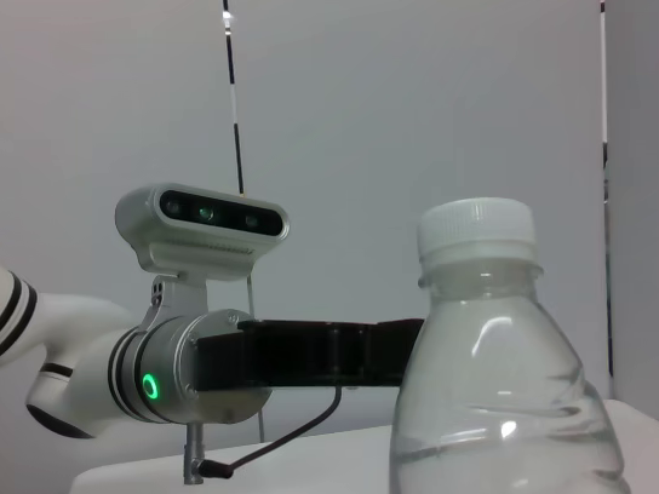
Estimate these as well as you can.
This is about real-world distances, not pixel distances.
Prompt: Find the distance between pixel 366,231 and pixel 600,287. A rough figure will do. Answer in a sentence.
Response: Taking depth into account, pixel 366,231 and pixel 600,287 are 278 mm apart.

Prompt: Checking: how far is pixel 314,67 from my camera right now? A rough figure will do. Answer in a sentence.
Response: Seen from the camera, pixel 314,67 lies at a depth of 758 mm.

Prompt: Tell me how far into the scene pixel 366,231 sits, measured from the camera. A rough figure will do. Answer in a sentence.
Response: Pixel 366,231 lies at roughly 789 mm from the camera.

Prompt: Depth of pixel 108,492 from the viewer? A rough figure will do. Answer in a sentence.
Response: From the viewpoint of this photo, pixel 108,492 is 684 mm away.

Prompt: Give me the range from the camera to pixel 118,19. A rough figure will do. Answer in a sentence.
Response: From the lens, pixel 118,19 is about 725 mm away.

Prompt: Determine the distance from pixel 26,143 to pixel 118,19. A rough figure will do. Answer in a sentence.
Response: The real-world distance between pixel 26,143 and pixel 118,19 is approximately 151 mm.

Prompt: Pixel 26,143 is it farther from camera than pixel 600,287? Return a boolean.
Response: false

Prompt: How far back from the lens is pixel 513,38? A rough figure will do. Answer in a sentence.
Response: Looking through the camera, pixel 513,38 is about 782 mm away.

